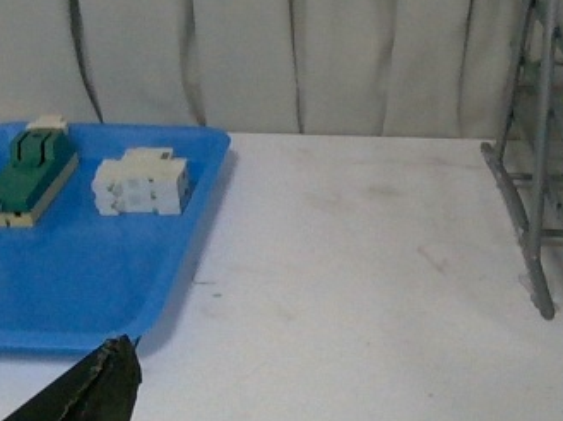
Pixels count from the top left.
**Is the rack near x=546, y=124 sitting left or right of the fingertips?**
right

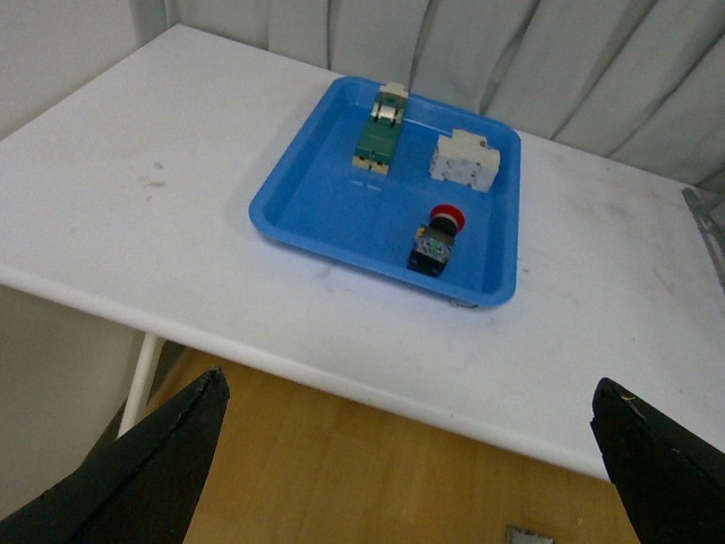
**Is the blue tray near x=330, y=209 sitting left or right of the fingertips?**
left

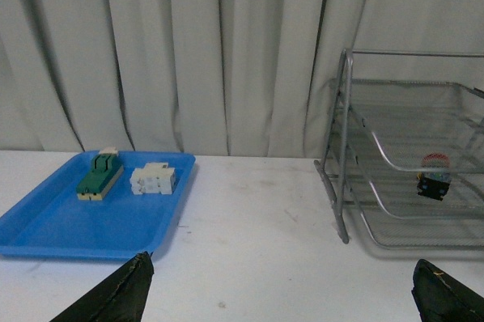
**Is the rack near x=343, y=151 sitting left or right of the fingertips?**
right

